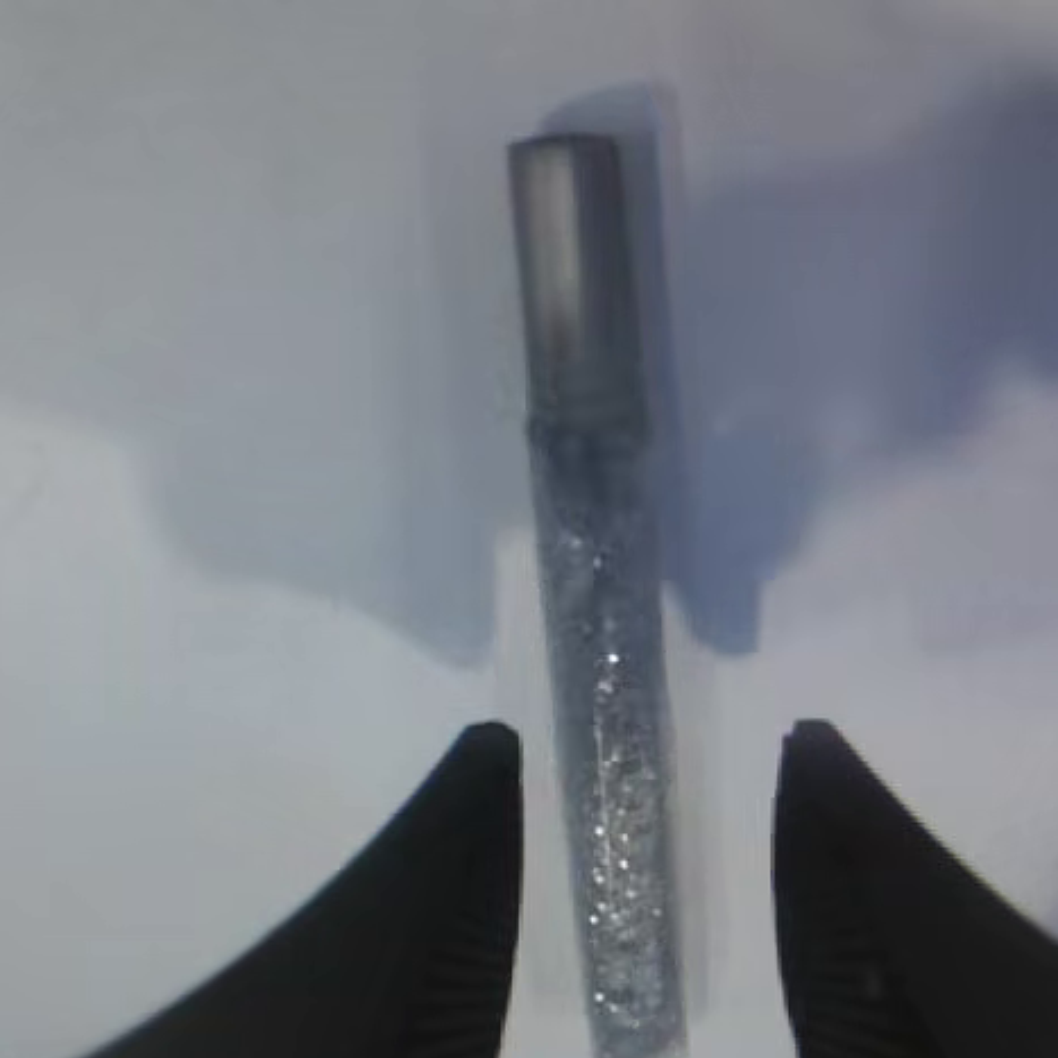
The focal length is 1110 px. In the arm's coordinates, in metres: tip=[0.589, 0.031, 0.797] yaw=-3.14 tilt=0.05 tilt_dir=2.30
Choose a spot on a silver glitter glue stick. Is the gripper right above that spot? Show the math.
Silver glitter glue stick: pixel (596, 683)
Spot straight below the gripper: (645, 693)
Error right in the picture ≈ -0.006 m
Error up in the picture ≈ 0.002 m
Picture right, in the arm's axes = (cos(yaw), sin(yaw)) = (cos(-3.14), sin(-3.14)) = (-1.000, -0.002)
Picture up, in the arm's axes = (-sin(yaw), cos(yaw)) = (0.002, -1.000)
Move = error right * picture right + error up * picture up = -0.006 * (-1.000, -0.002) + 0.002 * (0.002, -1.000) = (0.006, -0.002) m
New position = tip + move = (0.589, 0.031) + (0.006, -0.002) = (0.595, 0.029) m
Length of the move = sqrt(0.006^2 + (-0.002)^2) = 0.006 m
Lined up (within 0.02 m)? 0.006 < 0.02, so yes
